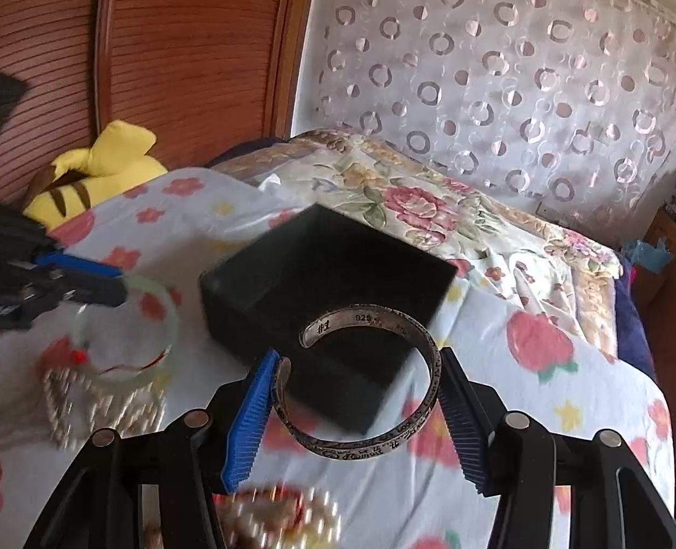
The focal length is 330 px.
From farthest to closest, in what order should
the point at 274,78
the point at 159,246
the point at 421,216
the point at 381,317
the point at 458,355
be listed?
the point at 274,78 > the point at 421,216 > the point at 159,246 > the point at 458,355 > the point at 381,317

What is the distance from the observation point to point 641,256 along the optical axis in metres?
1.118

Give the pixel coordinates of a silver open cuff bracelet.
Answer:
(434, 365)

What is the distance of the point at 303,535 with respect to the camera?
5.11 inches

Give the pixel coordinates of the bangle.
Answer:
(164,297)

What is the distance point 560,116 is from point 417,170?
40.31 inches

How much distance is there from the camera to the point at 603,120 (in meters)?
1.241

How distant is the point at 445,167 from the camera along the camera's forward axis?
6.227 ft

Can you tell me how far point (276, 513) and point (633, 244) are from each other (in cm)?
185.2

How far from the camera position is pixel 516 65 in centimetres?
136.3

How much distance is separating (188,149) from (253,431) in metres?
1.072

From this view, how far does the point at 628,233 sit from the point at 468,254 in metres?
1.508

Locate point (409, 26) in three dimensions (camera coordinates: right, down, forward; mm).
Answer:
(396, -1442, 1514)

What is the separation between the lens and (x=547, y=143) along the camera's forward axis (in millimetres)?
1502

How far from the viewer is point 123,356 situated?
19.5 cm

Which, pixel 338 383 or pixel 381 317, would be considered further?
pixel 338 383

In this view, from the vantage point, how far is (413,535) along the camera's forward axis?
136 millimetres

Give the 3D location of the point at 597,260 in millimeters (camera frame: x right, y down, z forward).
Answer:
(907, -46, 913)

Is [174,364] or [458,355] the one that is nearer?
[174,364]
